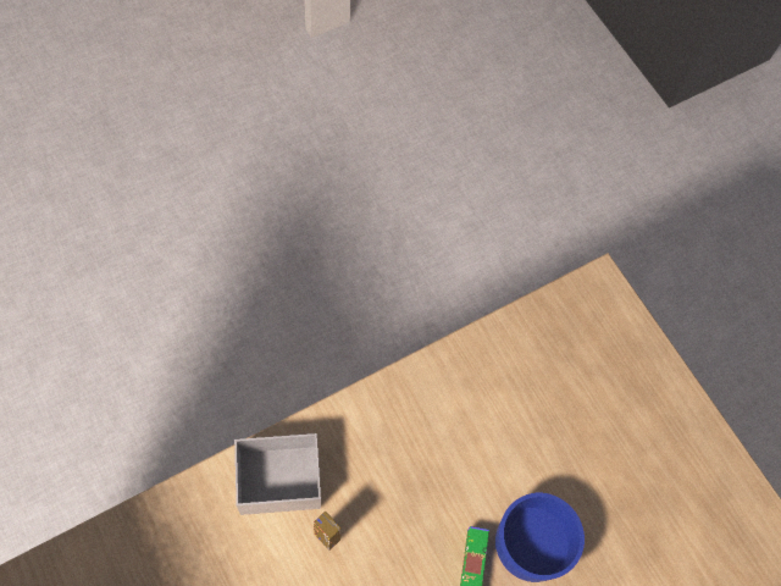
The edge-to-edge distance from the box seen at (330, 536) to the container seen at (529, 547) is 0.166 m.
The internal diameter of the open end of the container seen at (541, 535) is 0.081 m.
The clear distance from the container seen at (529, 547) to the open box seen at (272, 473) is 0.191 m.
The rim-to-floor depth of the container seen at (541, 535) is 0.042 m.
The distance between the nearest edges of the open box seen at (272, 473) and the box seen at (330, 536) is 0.017 m.
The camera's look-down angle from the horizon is 66 degrees.
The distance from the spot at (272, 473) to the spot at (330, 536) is 0.128 m.
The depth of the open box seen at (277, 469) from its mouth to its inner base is 0.050 m.
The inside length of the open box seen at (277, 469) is 0.084 m.
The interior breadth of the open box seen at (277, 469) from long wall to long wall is 0.067 m.
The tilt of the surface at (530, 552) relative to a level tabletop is 0 degrees.
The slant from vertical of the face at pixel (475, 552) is 90 degrees.
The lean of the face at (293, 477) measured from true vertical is 90 degrees.
